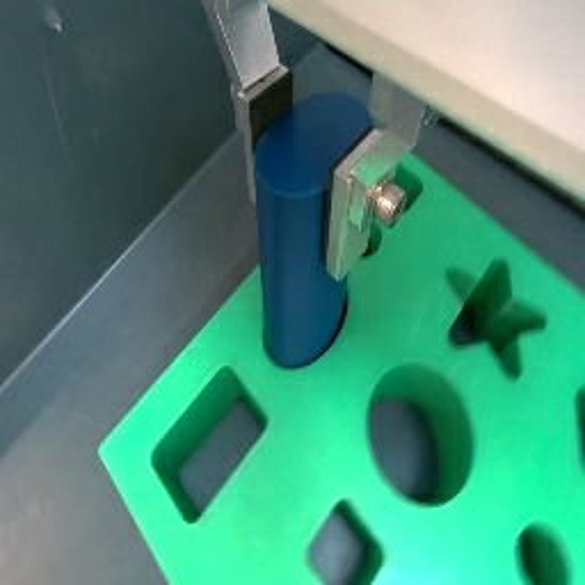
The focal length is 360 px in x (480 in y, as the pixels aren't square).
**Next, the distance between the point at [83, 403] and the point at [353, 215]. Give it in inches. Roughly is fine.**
8 in

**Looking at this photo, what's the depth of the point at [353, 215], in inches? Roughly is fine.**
4 in

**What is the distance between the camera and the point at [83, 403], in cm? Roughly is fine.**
23 cm

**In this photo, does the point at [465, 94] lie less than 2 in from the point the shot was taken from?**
No

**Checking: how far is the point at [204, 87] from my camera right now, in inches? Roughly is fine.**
11 in

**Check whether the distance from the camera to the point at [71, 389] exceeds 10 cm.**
Yes

